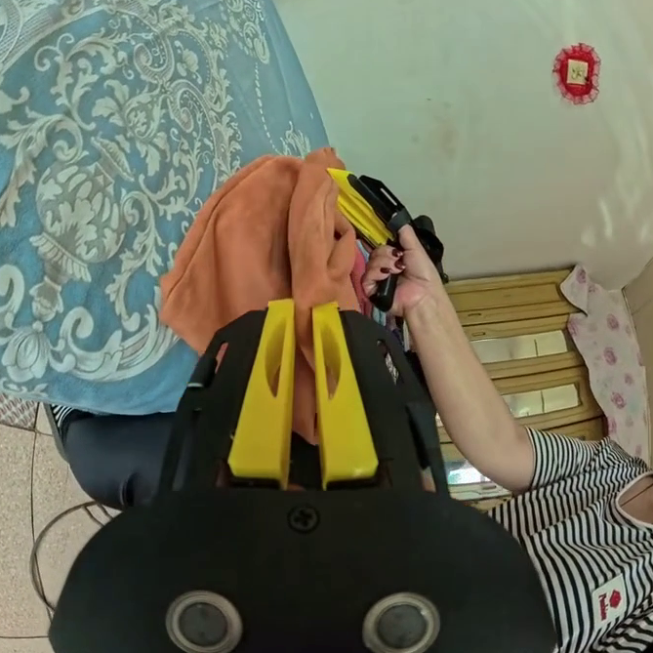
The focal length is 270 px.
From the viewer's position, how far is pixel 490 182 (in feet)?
4.047

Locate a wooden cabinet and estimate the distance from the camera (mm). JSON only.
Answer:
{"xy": [524, 352], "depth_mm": 1818}

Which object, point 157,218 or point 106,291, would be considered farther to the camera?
point 157,218

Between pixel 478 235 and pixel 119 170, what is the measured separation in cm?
200.1

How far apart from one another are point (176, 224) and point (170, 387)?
159 millimetres

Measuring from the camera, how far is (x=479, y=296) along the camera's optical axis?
2.039m

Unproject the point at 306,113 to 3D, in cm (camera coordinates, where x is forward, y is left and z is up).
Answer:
(75.9, 5.3, 72.3)

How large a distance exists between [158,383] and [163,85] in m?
0.320

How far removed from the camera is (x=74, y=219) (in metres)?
0.127

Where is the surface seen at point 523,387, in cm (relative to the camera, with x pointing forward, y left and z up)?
(173.4, -147.7, -46.5)

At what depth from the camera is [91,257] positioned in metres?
0.144

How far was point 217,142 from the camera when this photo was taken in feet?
1.001

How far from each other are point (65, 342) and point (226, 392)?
0.145 m

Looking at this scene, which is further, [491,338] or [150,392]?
[491,338]

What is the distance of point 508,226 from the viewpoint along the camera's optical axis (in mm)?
1553

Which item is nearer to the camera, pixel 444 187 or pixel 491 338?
pixel 444 187

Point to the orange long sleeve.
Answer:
(261, 255)

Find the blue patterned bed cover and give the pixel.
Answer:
(26, 128)

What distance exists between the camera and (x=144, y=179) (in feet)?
0.620

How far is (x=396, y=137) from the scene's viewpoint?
1.050 m
